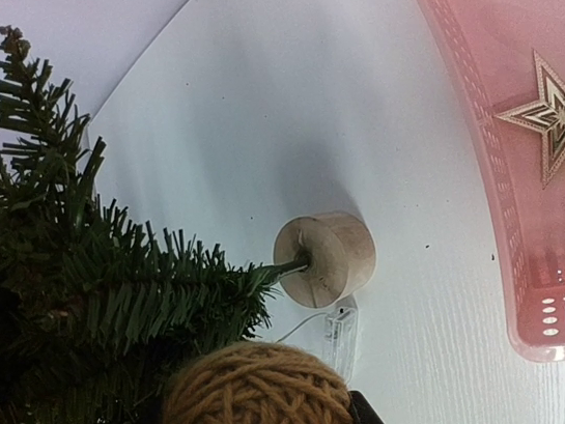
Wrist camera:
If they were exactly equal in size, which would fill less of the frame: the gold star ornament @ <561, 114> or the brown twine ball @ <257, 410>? the gold star ornament
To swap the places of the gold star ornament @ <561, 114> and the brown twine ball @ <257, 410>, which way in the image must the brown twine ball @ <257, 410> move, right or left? right
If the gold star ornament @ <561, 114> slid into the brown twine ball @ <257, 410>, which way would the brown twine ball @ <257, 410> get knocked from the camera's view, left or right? left
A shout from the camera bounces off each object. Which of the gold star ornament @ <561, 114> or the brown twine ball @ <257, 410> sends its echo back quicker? the brown twine ball
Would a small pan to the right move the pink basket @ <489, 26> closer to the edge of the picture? no
